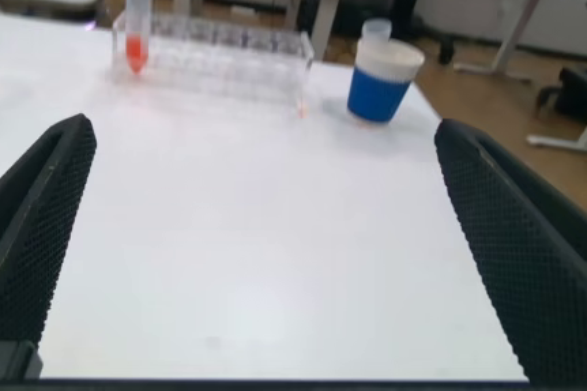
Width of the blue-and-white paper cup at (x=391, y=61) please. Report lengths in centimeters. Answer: roughly 6.5 cm
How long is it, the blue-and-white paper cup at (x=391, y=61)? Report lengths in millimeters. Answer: roughly 99 mm
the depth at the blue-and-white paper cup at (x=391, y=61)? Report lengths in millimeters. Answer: roughly 500 mm
